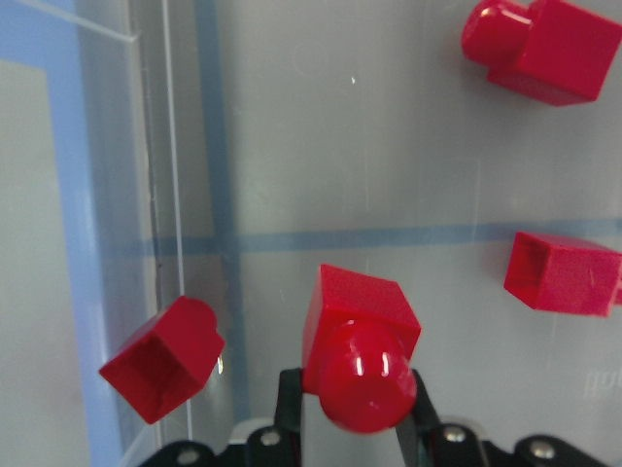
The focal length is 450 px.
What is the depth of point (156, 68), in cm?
20.7
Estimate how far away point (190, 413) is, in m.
0.25
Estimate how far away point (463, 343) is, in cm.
24.4
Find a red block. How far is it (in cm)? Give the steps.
Location: (162, 365)
Edges: (127, 400), (214, 316)
Apparent span = √((214 − 127)² + (400 − 316)²) = 121 px
Physical span ≈ 5.4 cm
Distance = focal length × physical span / apparent span = 450 × 5.4 / 121 = 20.1 cm
